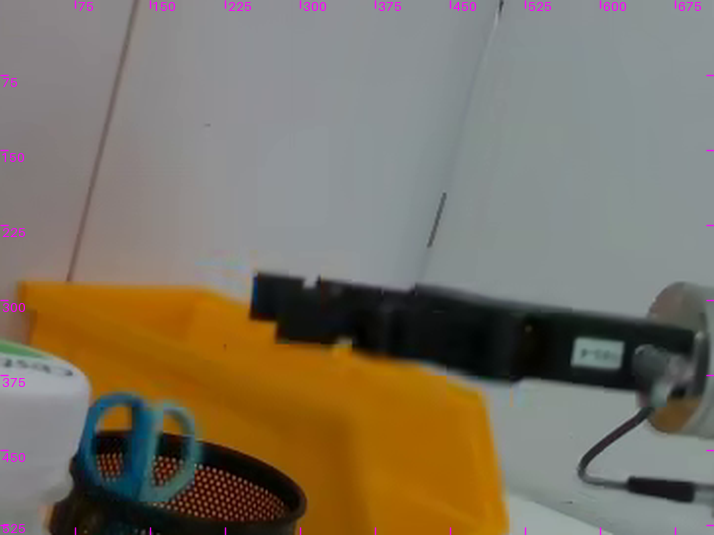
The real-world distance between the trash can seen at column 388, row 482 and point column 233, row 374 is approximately 14.1 centimetres.
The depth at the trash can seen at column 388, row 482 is 61.0 centimetres.
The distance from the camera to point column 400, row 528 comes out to 60.2 centimetres.
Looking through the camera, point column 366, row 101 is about 78.3 centimetres away.
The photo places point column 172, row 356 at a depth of 51.8 centimetres.
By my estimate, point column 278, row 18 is 66.8 centimetres from the camera.
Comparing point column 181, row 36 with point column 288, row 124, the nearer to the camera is point column 181, row 36.
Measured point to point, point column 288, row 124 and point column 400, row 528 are 24.8 centimetres apart.
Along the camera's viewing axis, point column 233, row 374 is 50.5 centimetres out.
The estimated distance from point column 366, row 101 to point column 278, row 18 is 12.8 centimetres.
